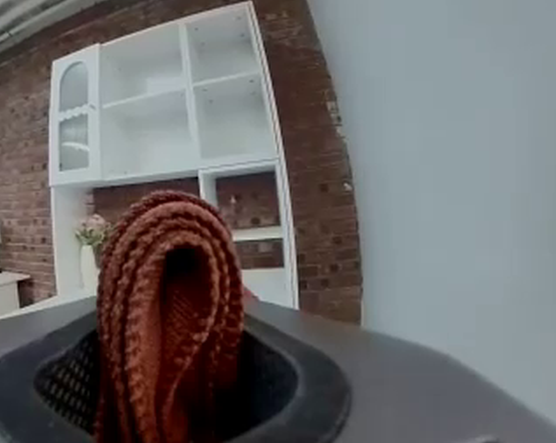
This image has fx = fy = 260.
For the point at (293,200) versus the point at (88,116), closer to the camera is the point at (88,116).
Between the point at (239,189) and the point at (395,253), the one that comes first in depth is the point at (395,253).
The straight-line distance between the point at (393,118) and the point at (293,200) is 0.57 m.
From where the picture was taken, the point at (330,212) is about 1.25 m away.
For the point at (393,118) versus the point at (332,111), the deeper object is the point at (332,111).
